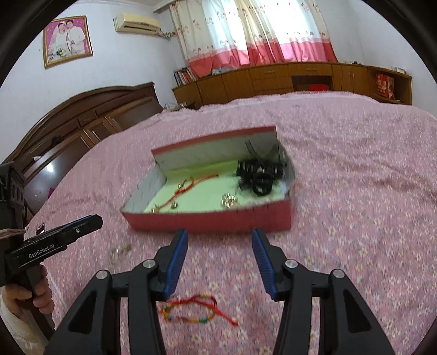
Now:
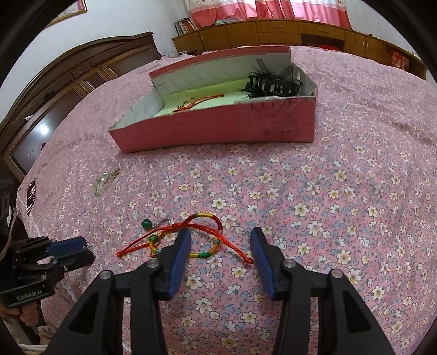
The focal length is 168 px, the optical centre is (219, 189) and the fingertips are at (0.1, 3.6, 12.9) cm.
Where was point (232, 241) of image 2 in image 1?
[222, 311]
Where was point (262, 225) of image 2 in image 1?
[245, 299]
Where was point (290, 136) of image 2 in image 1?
[270, 227]
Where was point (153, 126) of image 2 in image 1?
[159, 218]
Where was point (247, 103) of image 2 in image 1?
[233, 210]
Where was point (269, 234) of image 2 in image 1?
[250, 306]
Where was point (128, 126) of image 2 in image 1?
[137, 214]
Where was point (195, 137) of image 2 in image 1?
[194, 229]
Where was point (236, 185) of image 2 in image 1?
[226, 271]
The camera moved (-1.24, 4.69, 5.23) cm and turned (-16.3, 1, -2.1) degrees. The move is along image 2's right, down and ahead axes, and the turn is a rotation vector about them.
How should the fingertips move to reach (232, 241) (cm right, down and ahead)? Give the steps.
Match in image 1: (222, 311)
Lens distortion: too large to triangulate
Depth by eye ≈ 12.0 cm
Right of the camera = (x - centre x) × depth / focal length = (232 - 219) × 12.0 / 168 = 0.9 cm
Down from the camera = (y - centre y) × depth / focal length = (241 - 189) × 12.0 / 168 = 3.7 cm
Offset = (right, down, depth) - fingertips = (0.9, 3.7, 12.0) - (0.1, 3.6, 12.9) = (0.8, 0.1, -0.9) cm
Is that point where the fingertips would close? yes
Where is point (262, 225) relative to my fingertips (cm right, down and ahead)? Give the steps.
Match in image 1: (245, 299)
Lens distortion: too large to triangulate
Depth by eye ≈ 12.1 cm
Right of the camera = (x - centre x) × depth / focal length = (262 - 219) × 12.1 / 168 = 3.1 cm
Down from the camera = (y - centre y) × depth / focal length = (225 - 189) × 12.1 / 168 = 2.6 cm
Offset = (right, down, depth) - fingertips = (3.1, 2.6, 12.1) - (0.1, 3.6, 12.9) = (3.0, -1.0, -0.8) cm
Is that point where the fingertips would close? maybe
